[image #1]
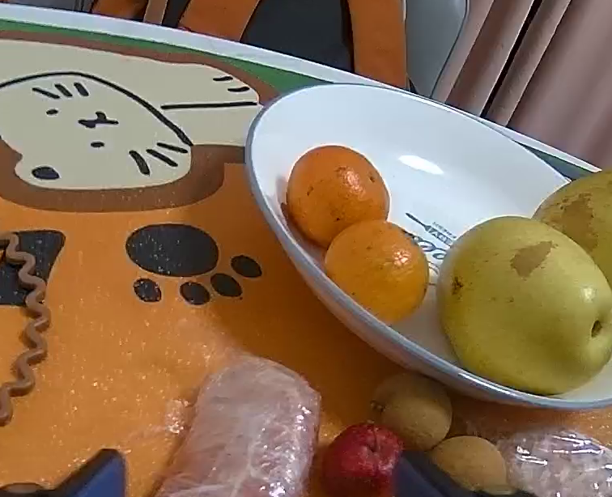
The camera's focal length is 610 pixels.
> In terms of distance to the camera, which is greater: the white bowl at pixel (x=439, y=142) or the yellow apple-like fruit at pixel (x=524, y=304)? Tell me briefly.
The white bowl, by depth.
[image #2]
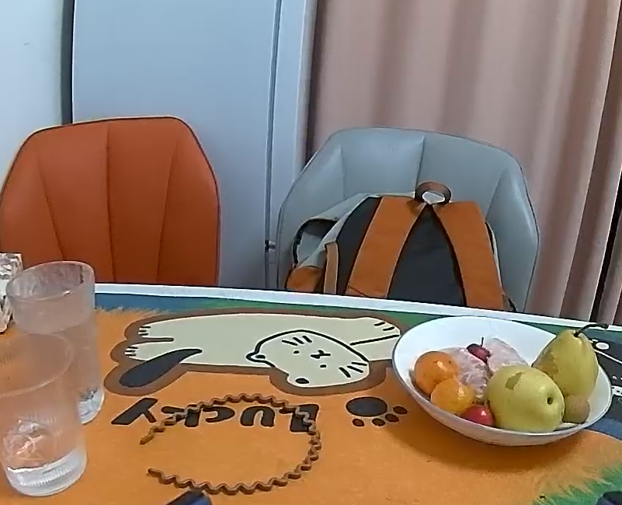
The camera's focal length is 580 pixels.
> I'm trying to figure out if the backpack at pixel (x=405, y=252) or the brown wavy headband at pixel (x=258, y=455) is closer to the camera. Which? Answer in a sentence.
The brown wavy headband sits closer.
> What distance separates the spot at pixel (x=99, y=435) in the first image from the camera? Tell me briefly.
Roughly 16.6 cm from the viewpoint.
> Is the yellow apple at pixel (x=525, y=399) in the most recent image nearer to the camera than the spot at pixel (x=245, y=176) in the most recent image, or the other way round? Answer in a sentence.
I'd say the yellow apple at pixel (x=525, y=399) in the most recent image.
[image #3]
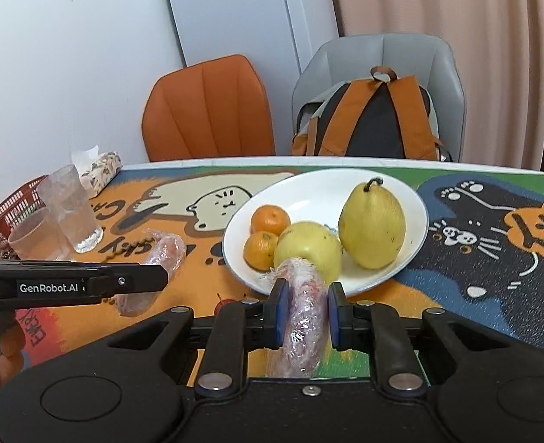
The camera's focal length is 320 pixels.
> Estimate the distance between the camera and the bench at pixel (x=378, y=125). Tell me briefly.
67.2 cm, roughly.
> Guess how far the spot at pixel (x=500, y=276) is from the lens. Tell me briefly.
About 24.4 cm from the camera.
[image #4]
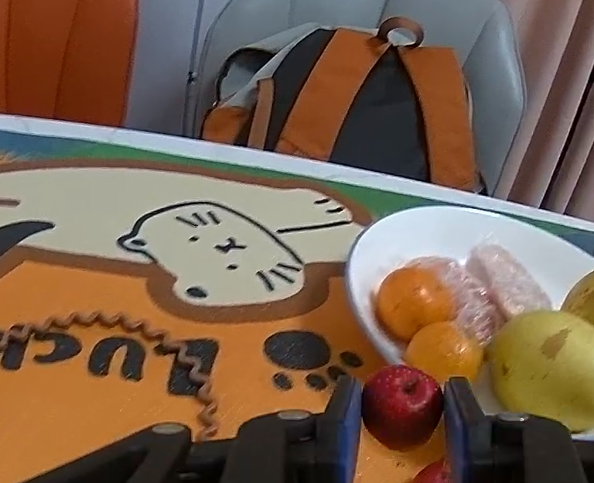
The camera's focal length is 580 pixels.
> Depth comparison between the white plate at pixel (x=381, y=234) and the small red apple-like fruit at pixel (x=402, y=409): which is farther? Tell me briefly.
Probably the white plate.
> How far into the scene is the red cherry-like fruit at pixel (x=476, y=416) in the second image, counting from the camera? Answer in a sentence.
The red cherry-like fruit at pixel (x=476, y=416) in the second image sits about 43.9 cm away.
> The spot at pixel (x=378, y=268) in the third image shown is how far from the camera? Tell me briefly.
Somewhere near 27.5 cm.
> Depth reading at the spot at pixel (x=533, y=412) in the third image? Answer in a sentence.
The depth is 3.5 cm.
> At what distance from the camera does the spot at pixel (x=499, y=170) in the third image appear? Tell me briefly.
37.7 cm.
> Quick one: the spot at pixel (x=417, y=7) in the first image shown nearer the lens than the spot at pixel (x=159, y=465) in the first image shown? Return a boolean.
False
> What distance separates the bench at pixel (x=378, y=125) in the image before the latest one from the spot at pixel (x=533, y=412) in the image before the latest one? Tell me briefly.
About 70.8 cm.
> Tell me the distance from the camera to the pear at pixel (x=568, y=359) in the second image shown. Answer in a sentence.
I'd estimate 45.1 cm.
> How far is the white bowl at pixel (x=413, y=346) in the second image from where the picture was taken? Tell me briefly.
Looks like 54.4 cm.
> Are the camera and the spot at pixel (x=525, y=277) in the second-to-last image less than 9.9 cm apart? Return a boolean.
False
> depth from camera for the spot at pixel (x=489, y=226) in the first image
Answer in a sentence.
The depth is 21.6 cm.
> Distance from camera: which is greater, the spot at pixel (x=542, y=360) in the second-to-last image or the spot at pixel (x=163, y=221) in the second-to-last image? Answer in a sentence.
The spot at pixel (x=163, y=221) in the second-to-last image is more distant.
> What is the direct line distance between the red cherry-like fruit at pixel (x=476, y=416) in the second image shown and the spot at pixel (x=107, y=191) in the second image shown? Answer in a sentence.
My estimate is 98.1 cm.
